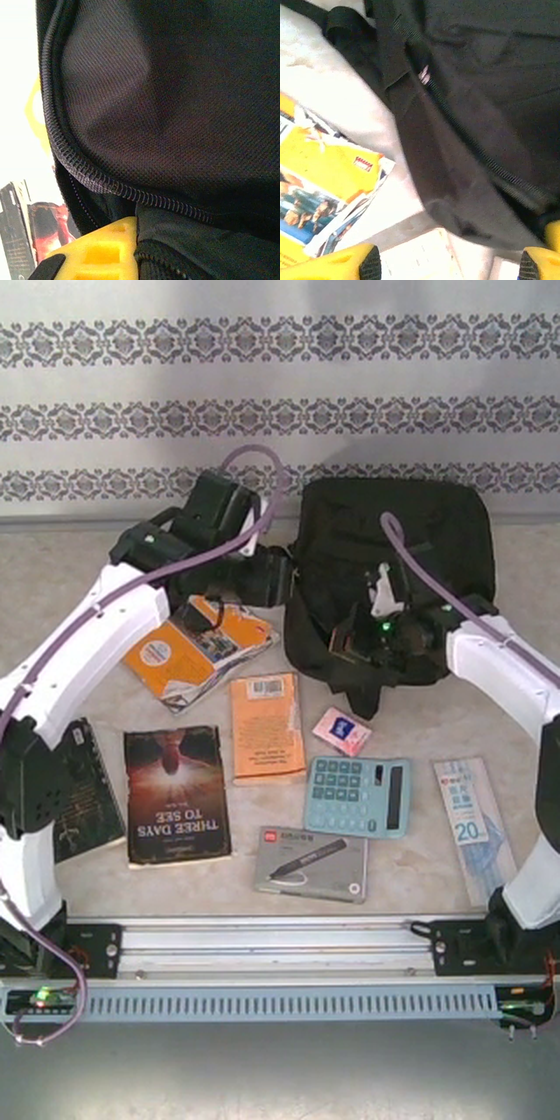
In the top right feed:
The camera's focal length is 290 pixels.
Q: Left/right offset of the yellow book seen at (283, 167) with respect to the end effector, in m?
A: 0.169 meters to the left or so.
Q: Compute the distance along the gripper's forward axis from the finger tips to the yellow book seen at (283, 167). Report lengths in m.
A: Roughly 0.186 meters ahead of the tips.
